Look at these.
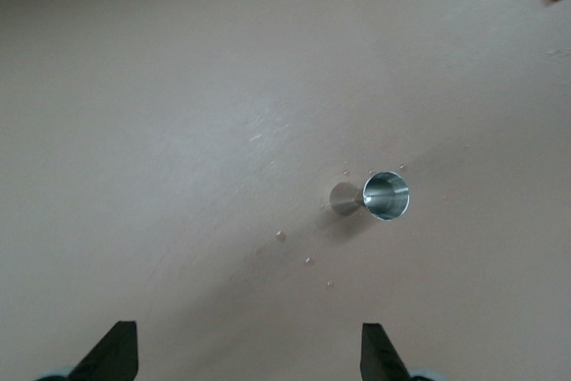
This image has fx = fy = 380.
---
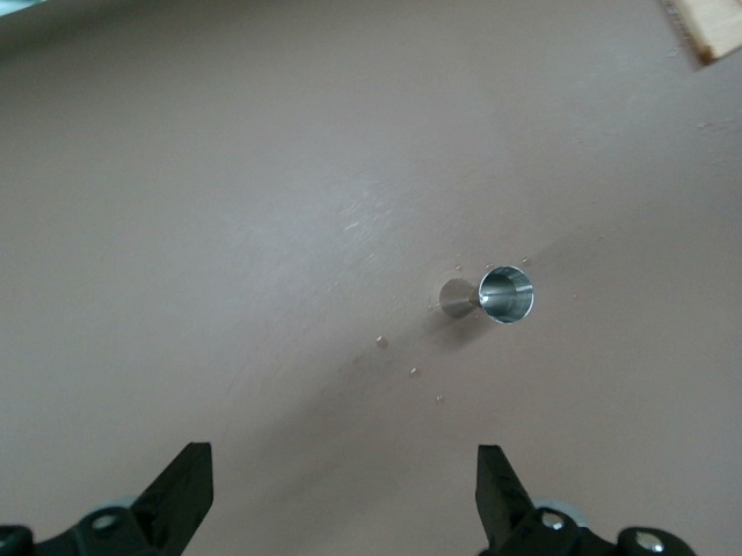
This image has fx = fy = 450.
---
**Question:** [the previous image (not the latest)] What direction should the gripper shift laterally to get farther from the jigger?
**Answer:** left

